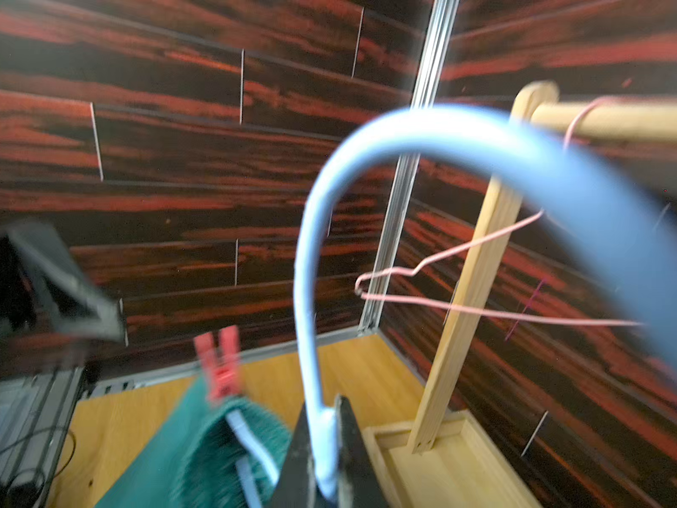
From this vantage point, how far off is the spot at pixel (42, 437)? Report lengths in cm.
approx. 44.3 centimeters

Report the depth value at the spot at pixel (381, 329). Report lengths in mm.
approx. 898 millimeters

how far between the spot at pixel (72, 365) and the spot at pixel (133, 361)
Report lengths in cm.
approx. 10.8 centimeters

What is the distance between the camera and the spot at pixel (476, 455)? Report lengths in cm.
approx. 56.4 centimeters

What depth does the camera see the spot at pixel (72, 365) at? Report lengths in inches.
approx. 21.9 inches

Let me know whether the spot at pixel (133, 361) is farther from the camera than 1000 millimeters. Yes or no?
no

